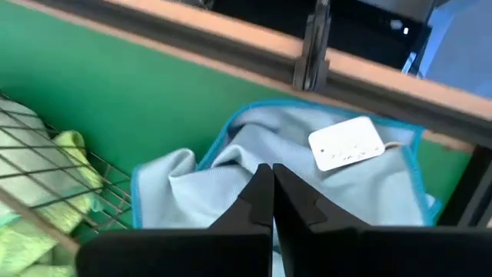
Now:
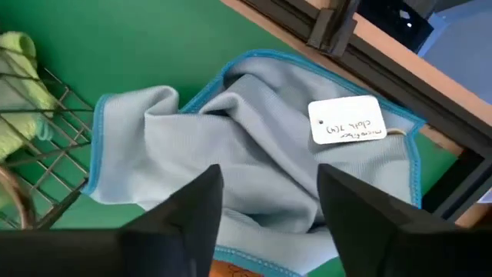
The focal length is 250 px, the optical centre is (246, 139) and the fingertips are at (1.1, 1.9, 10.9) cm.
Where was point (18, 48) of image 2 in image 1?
[72, 144]
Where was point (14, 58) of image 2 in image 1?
[70, 152]
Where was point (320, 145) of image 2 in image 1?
[325, 171]
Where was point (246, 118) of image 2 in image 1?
[250, 163]
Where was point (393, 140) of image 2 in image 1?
[392, 153]
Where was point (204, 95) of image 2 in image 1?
[213, 150]
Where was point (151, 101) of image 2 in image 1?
[172, 164]
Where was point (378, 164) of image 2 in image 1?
[381, 179]
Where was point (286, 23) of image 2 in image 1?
[271, 74]
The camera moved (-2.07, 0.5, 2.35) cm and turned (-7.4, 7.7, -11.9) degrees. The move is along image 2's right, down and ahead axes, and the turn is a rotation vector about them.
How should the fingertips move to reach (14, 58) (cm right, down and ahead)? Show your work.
In image 1: (70, 152)
Lens distortion: small
Corrected for the turn = (70, 152) rotated by (7.4, -7.7, 11.9) degrees = (17, 74)
Disparity in y = 74 - 58 = 16 px
Pixels from centre = 74 - 139 = -65 px
Depth = (focal length · move down - pixels from centre · move ahead) / disparity = (250 · 0.5 - (-65) · 2.35) / 16 = (125 - (-152.75)) / 16 = 277.75 / 16 = 17.4 cm
Right of the camera ≈ -16.3 cm
Down from the camera ≈ -5.7 cm
From the fingertips = (right, down, depth) - fingertips = (-16.3, -5.7, 17.4) - (1.1, 1.9, 10.9) = (-17.4, -7.6, 6.5) cm
Between the fingers? no
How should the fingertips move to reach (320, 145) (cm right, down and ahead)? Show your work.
In image 1: (325, 171)
Lens distortion: small
Corrected for the turn = (325, 171) rotated by (7.4, -7.7, 11.9) degrees = (284, 150)
Disparity in x = 284 - 320 = -36 px
Pixels from centre = 284 - 246 = 38 px
Depth = (focal length · move right - pixels from centre · move ahead) / disparity = (250 · (-2.07) - 38 · 2.35) / (-36) = (-517.5 - 89.3) / (-36) = -606.8 / (-36) = 16.9 cm
Right of the camera = (x - centre x) · depth / focal length = (320 - 246) · 16.9 / 250 = 5.0 cm
Down from the camera = (y - centre y) · depth / focal length = (145 - 139) · 16.9 / 250 = 0.4 cm
From the fingertips = (right, down, depth) - fingertips = (5.0, 0.4, 16.9) - (1.1, 1.9, 10.9) = (3.9, -1.5, 6.0) cm
Between the fingers? no
